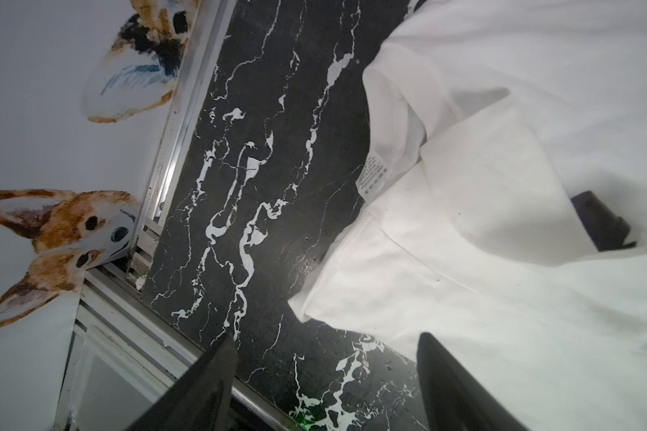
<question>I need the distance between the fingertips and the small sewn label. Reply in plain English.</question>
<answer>Around 12.0 centimetres to the small sewn label.</answer>
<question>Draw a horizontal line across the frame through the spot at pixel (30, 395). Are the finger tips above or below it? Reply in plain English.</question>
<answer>The finger tips appear above the spot at pixel (30, 395) in the frame.</answer>
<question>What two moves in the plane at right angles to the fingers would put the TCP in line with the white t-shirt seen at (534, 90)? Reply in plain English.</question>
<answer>It needs 14.1 centimetres to the right and 8.2 centimetres up.</answer>
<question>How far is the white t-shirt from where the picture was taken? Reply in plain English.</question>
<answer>Roughly 16.4 centimetres from the viewpoint.</answer>
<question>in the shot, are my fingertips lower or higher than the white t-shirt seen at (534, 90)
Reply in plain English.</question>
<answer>In the shot, the fingertips appear lower than the white t-shirt seen at (534, 90).</answer>
